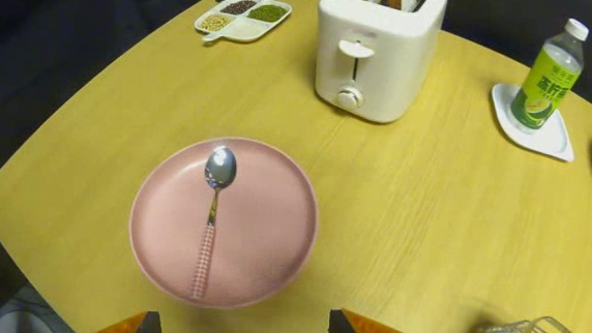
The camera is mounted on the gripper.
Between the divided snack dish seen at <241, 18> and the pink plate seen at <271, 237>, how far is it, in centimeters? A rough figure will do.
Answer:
The distance is about 51 centimeters.
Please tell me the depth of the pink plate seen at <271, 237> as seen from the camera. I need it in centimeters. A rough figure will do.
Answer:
Close to 34 centimeters.
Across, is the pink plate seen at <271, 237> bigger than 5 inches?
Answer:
yes
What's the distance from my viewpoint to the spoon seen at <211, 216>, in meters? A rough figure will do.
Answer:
About 0.37 meters from the camera.
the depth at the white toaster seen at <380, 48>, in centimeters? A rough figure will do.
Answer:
Roughly 30 centimeters.
